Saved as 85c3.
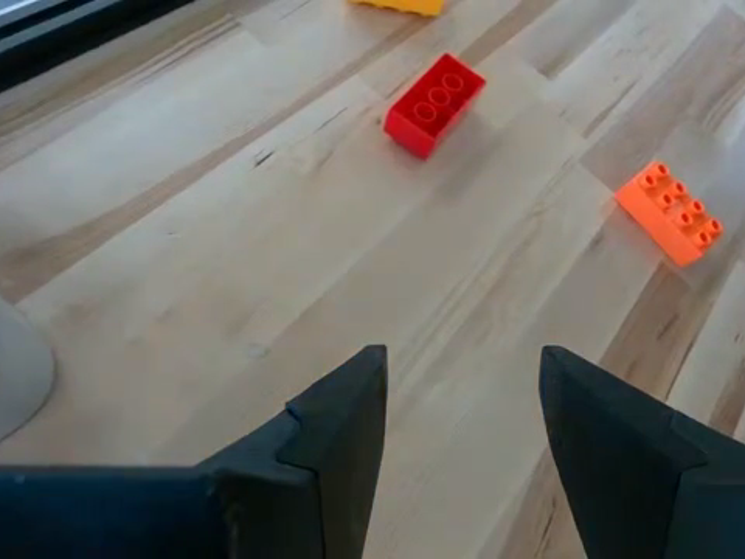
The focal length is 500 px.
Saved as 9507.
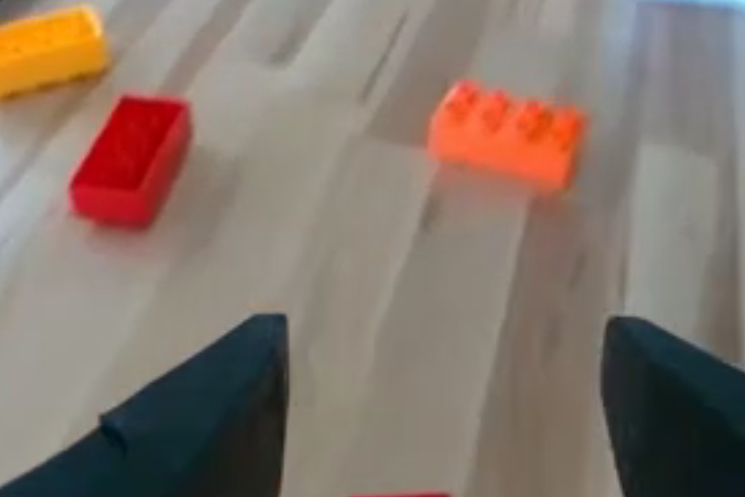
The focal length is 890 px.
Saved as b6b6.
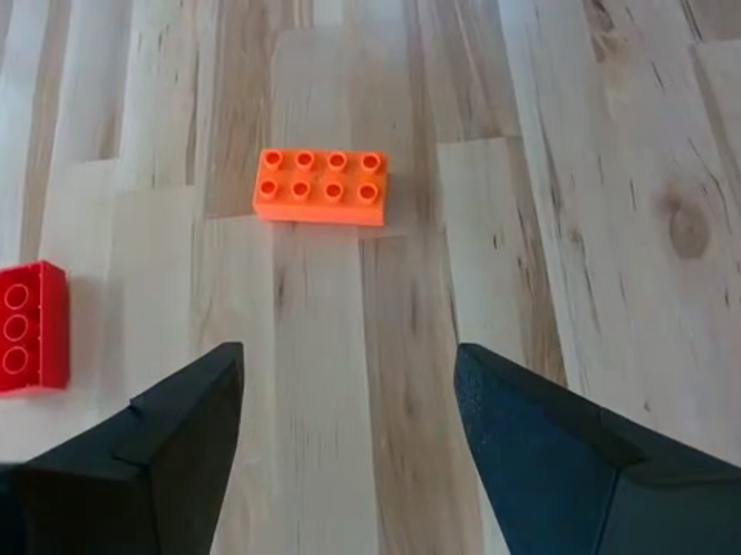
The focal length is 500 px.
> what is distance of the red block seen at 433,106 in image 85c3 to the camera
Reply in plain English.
Estimated at 29.2 centimeters.
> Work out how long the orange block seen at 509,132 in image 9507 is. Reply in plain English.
Probably 6.6 centimeters.
